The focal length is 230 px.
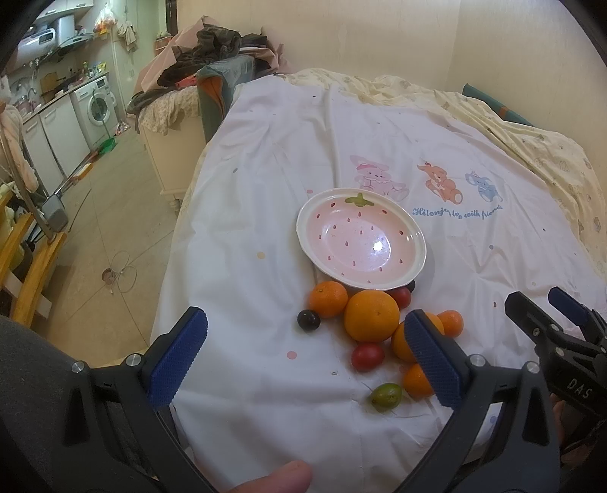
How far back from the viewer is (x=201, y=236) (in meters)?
0.307

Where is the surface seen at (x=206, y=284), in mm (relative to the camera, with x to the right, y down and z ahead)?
(-113, 48, 250)

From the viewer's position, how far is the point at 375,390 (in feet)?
0.618

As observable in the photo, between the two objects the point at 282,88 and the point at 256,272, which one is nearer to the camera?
the point at 256,272

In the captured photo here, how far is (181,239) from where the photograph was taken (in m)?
0.321

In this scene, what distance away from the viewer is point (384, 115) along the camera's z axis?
702 millimetres

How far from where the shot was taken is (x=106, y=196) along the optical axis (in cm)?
112.0

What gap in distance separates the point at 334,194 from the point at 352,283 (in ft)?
0.571

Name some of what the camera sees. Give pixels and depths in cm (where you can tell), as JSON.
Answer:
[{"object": "green fruit", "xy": [385, 395], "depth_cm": 17.7}, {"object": "pink strawberry-pattern plate", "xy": [415, 262], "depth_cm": 31.1}, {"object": "floor", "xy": [99, 228]}, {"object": "dark plum", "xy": [308, 321], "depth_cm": 24.0}]

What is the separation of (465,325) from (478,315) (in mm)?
33

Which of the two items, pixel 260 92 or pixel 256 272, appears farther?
pixel 260 92

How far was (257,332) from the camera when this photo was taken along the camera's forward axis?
229 millimetres

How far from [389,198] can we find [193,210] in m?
0.349

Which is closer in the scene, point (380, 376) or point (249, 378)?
point (249, 378)

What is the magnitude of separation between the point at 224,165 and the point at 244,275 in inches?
9.83

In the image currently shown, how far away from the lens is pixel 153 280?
2.614ft

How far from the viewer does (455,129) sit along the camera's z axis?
0.719 m

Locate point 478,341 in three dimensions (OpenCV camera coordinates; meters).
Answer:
(0.222, 0.125, 0.220)
